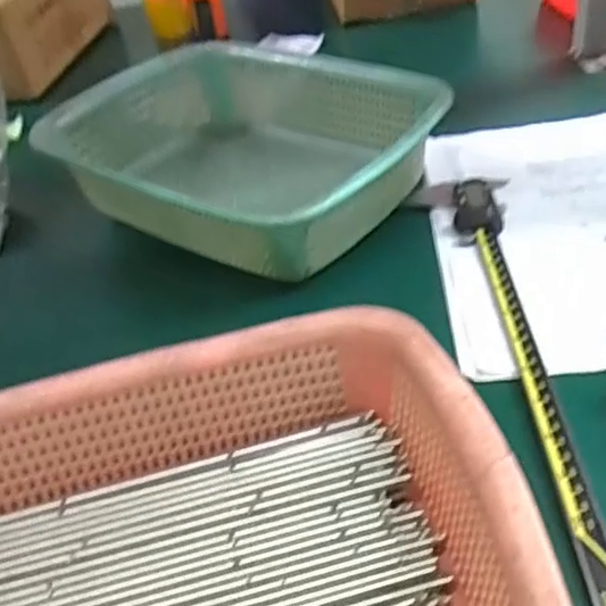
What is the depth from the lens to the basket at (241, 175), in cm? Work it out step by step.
Edges: (39, 119), (417, 186)
True size across the line of sight ≈ 31.2 cm
Apparent size = sqrt((417 - 39)^2 + (186 - 119)^2) = 384 px
Focal length ≈ 710 px
Depth = focal length * true size / apparent size = 710 * 31.2 / 384 = 57.7 cm
